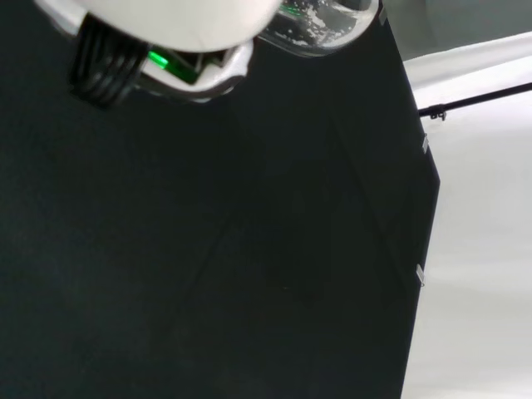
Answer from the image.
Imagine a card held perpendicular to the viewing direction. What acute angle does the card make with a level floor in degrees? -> 57°
